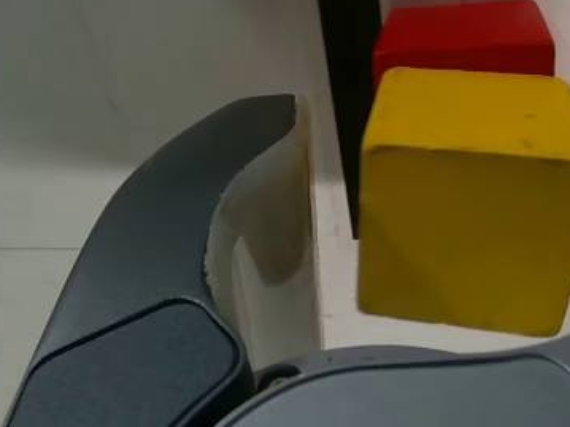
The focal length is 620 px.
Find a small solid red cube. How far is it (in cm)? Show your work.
Location: (492, 37)
Endpoints: (375, 47), (550, 36)
Span in the image = √((550 - 375)² + (47 - 36)²) = 175 px
Real span ≈ 3.9 cm
Distance from the camera = focal length × real span / span in the image = 620 × 3.9 / 175 = 13.8 cm
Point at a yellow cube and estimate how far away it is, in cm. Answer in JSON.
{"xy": [478, 161], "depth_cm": 9.8}
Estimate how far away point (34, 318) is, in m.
0.273
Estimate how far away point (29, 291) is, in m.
0.266
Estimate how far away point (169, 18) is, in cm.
19.3
